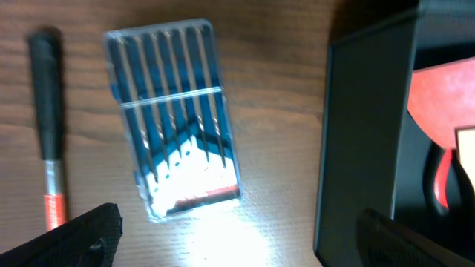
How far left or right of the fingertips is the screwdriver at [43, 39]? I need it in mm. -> Left: 123 mm
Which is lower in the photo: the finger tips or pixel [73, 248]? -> Pixel [73, 248]
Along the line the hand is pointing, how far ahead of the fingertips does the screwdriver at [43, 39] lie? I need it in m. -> 0.09 m
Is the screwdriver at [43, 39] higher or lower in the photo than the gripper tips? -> Higher
